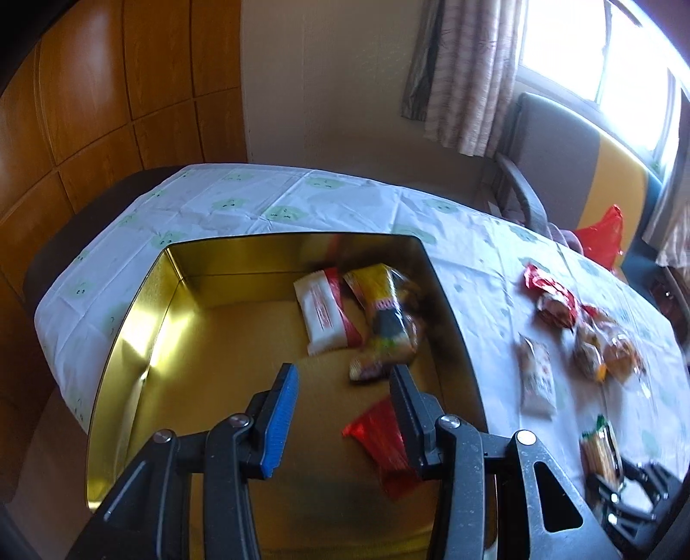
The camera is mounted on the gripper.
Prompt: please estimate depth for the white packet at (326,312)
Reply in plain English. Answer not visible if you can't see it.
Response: Approximately 0.23 metres.

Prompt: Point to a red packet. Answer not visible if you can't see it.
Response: (380,435)

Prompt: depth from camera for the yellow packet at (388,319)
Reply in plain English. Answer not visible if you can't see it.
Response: 0.21 metres or so.

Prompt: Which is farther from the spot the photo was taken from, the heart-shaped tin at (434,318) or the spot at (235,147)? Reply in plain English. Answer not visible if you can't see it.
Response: not visible

